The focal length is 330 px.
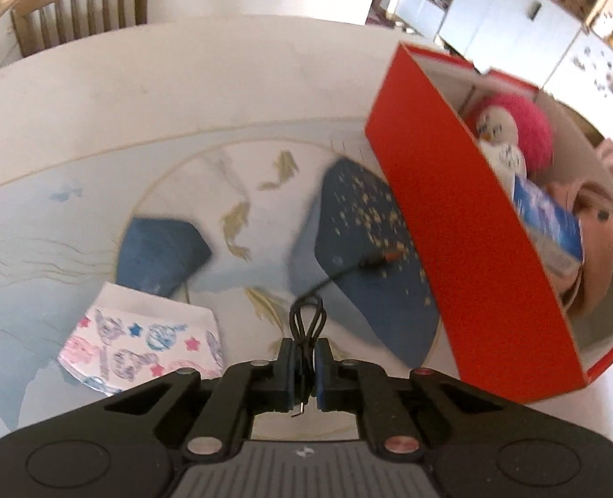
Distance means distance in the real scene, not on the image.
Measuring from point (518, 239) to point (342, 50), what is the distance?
39.7 cm

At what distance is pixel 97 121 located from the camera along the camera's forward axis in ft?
0.919

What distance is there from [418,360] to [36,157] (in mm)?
392

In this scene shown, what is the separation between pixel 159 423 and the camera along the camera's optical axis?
0.200ft

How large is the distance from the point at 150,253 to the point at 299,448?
20.4 cm

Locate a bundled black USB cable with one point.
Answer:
[370, 262]

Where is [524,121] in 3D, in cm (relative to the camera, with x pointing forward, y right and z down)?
(24.8, 20.3, -12.2)

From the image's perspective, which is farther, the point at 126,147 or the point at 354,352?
the point at 126,147

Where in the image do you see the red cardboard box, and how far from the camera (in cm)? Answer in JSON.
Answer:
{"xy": [463, 236], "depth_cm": 20.2}

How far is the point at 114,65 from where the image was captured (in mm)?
333

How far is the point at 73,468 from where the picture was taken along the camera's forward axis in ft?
0.133

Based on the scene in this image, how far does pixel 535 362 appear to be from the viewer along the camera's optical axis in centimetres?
14.4

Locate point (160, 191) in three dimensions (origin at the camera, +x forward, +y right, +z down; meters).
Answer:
(0.252, -0.118, -0.048)

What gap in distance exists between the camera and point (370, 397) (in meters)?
0.076

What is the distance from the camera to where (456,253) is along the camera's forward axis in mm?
213

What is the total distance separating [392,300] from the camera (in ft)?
0.789

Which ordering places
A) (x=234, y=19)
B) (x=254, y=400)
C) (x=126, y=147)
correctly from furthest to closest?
(x=234, y=19) > (x=126, y=147) > (x=254, y=400)

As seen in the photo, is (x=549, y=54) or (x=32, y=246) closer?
(x=32, y=246)

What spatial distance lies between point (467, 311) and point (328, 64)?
35.4cm
